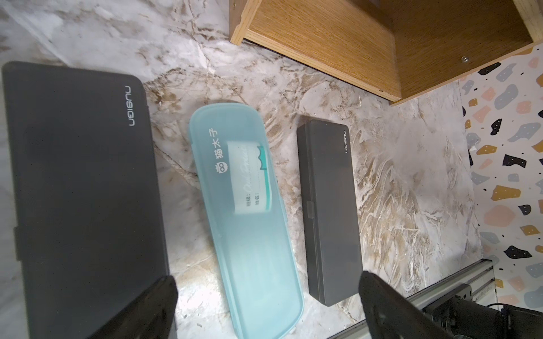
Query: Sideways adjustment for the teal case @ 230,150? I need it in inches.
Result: 1.3 left
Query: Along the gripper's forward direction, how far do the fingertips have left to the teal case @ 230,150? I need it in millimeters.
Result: 101
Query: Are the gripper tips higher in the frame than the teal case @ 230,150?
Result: no
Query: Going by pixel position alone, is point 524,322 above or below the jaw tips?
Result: below
